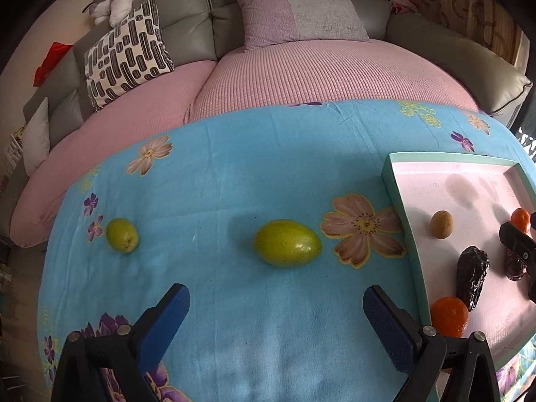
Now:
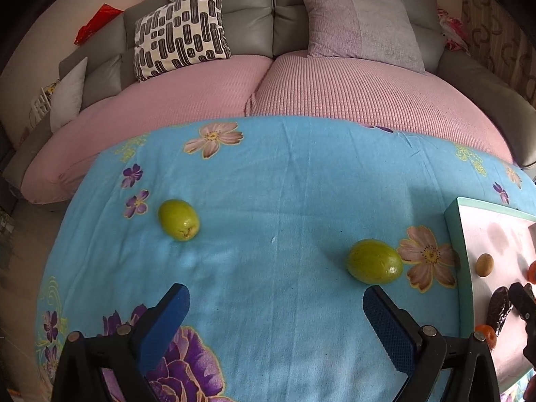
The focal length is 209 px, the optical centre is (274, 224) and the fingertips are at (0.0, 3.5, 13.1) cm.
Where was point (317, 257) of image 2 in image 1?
[233, 247]
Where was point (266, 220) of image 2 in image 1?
[187, 221]
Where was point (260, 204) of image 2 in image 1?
[183, 207]
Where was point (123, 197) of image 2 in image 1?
[86, 225]
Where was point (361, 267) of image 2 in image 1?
[262, 250]
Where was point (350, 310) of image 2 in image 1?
[267, 296]
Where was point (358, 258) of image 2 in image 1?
[259, 241]
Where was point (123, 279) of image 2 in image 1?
[91, 294]
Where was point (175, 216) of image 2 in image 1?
[115, 233]
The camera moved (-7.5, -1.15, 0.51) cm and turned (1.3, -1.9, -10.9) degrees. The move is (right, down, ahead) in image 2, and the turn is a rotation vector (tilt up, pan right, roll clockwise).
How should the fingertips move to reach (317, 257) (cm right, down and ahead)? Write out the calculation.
Same point in image 1: (233, 247)
Lens distortion: small
With the camera's turn undone = (233, 247) rotated by (-1.3, 1.9, 10.9) degrees = (236, 244)
Disparity in x = 236 - 317 = -81 px
Pixels from centre = 236 - 274 = -38 px
Depth = (focal length * move right - pixels from centre * move ahead) / disparity = (209 * (-7.5) - (-38) * 0.51) / (-81) = (-1567.5 - (-19.38)) / (-81) = -1548.12 / (-81) = 19.1 cm
Right of the camera = (x - centre x) * depth / focal length = (317 - 274) * 19.1 / 209 = 3.9 cm
Down from the camera = (y - centre y) * depth / focal length = (257 - 224) * 19.1 / 209 = 3.0 cm
Offset = (right, down, depth) - fingertips = (3.9, 3.0, 19.1) - (0.0, 3.5, 13.1) = (3.9, -0.5, 6.0) cm
Between the fingers? no
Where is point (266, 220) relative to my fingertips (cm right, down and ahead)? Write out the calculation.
Same point in image 1: (187, 221)
Lens distortion: too large to triangulate
Depth: about 20.5 cm
Right of the camera = (x - centre x) * depth / focal length = (266 - 274) * 20.5 / 209 = -0.8 cm
Down from the camera = (y - centre y) * depth / focal length = (220 - 224) * 20.5 / 209 = -0.4 cm
Offset = (right, down, depth) - fingertips = (-0.8, -0.4, 20.5) - (0.0, 3.5, 13.1) = (-0.8, -3.9, 7.4) cm
Between the fingers? no
